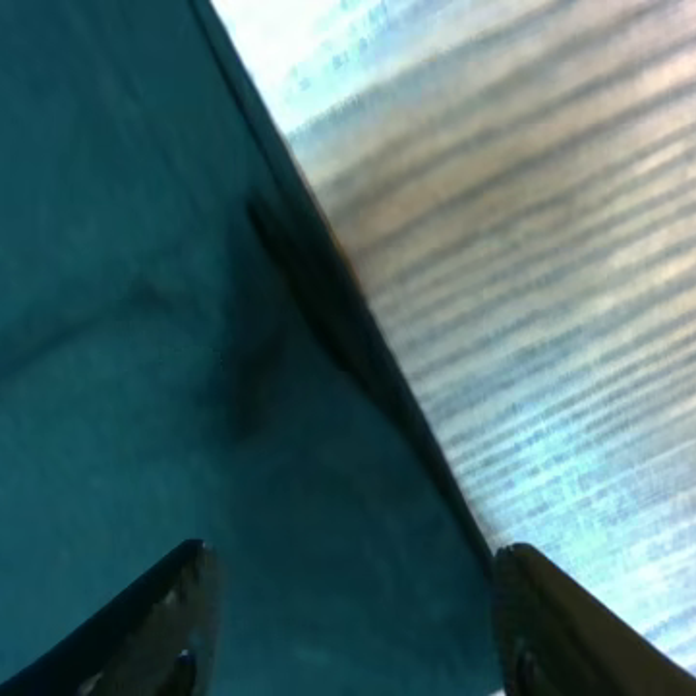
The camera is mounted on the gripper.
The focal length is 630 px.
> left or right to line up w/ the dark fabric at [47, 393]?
The dark fabric at [47, 393] lies to the gripper's left.
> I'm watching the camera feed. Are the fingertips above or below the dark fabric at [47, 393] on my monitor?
In the photo, the fingertips are below the dark fabric at [47, 393].
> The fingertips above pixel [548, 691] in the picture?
Yes.
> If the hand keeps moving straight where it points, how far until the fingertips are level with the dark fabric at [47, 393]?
Moving straight along its axis, the tool tip reaches the level of the dark fabric at [47, 393] after 2.4 inches.
